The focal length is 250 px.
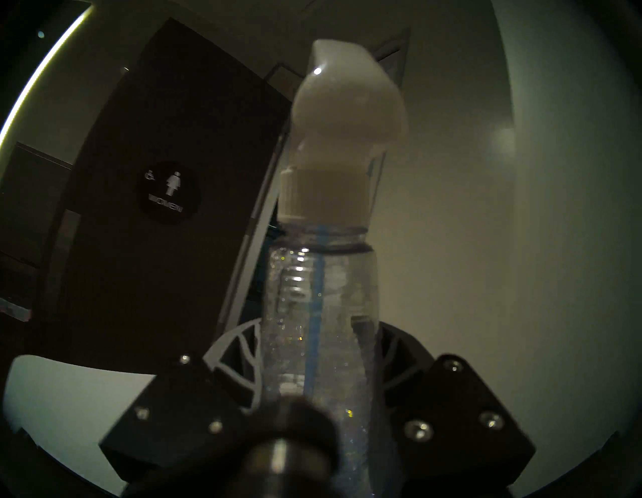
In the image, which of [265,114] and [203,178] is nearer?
[203,178]

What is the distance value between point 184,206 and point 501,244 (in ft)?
4.227

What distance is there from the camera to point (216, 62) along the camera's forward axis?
1.194m

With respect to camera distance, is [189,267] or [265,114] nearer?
[189,267]

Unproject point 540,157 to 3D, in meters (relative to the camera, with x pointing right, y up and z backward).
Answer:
(0.230, 0.097, -0.213)

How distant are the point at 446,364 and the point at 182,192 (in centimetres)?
135.2

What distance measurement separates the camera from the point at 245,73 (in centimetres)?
132.2

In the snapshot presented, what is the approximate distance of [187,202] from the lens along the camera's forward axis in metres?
1.186

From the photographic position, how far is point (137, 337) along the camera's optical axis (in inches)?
41.56

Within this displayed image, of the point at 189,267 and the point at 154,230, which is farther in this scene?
the point at 189,267

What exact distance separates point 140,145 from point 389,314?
1265 millimetres

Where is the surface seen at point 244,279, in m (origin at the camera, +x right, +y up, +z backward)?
(-0.455, -0.177, -1.458)

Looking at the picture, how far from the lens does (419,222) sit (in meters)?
0.615

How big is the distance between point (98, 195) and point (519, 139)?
137.6cm

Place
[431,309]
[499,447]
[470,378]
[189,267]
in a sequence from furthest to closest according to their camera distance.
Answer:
[189,267] > [431,309] > [470,378] > [499,447]

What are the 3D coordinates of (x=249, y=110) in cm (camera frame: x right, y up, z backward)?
(-42.0, 83.1, -136.7)

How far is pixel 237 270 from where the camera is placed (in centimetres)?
141.6

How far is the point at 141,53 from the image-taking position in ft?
3.022

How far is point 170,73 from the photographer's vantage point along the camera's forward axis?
104.0 cm

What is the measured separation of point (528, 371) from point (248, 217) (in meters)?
1.435

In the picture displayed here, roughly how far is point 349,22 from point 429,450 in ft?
5.240

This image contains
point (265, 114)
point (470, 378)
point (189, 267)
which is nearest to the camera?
point (470, 378)

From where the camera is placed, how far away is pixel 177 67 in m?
1.060
